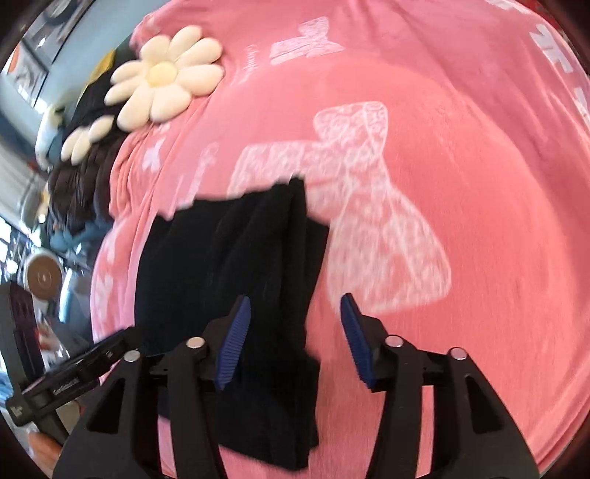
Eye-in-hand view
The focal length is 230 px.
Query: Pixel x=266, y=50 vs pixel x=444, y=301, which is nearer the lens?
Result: Pixel x=444, y=301
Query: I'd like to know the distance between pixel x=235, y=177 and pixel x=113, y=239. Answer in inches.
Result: 15.5 inches
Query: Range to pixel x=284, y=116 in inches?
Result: 12.1 inches
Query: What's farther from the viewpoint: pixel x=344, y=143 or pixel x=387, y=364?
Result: Pixel x=344, y=143
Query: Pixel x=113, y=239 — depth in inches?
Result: 16.6 inches
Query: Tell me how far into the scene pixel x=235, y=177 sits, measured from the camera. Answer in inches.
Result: 11.1 inches
